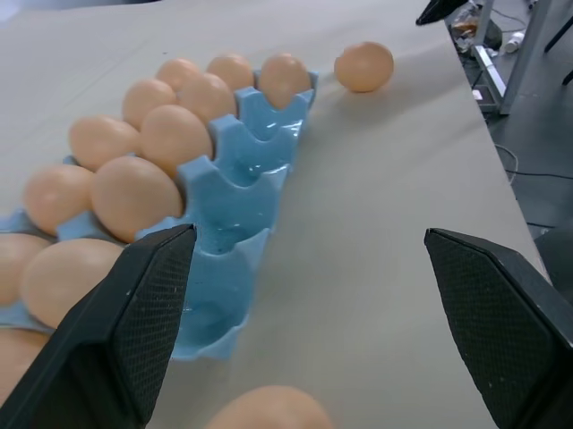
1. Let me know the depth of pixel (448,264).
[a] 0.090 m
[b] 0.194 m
[a]
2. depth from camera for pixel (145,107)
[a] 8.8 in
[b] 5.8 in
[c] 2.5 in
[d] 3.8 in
[a]
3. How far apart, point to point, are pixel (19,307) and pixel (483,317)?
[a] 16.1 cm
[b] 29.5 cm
[a]
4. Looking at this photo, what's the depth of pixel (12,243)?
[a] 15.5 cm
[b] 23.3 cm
[a]
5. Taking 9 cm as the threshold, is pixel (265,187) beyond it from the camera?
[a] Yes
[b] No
[a]
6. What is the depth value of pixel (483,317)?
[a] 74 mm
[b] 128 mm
[a]
